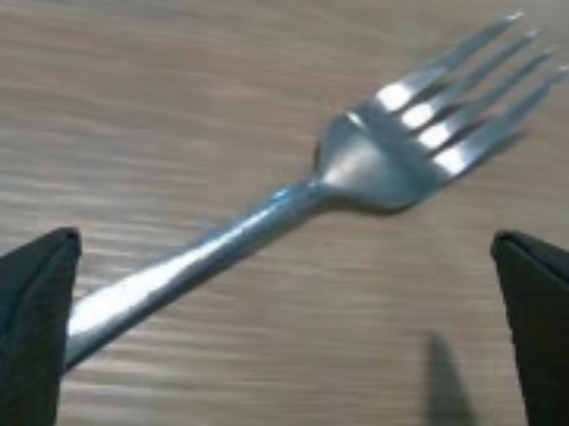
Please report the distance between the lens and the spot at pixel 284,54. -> In this image, the depth of the spot at pixel 284,54 is roughly 14.2 cm.
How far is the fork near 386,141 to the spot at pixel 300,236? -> The distance separating the fork near 386,141 and the spot at pixel 300,236 is roughly 2.6 cm.
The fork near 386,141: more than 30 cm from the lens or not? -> No
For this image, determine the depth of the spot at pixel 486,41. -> Measured from the camera, the spot at pixel 486,41 is 15.7 cm away.
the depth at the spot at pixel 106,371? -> From the lens, the spot at pixel 106,371 is about 10.6 cm away.
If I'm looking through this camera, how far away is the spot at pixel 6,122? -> The depth of the spot at pixel 6,122 is 11.8 cm.
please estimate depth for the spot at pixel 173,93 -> The spot at pixel 173,93 has a depth from the camera of 13.0 cm.
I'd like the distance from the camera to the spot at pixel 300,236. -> The spot at pixel 300,236 sits 12.7 cm from the camera.
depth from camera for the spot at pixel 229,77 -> In this image, the depth of the spot at pixel 229,77 is roughly 13.6 cm.
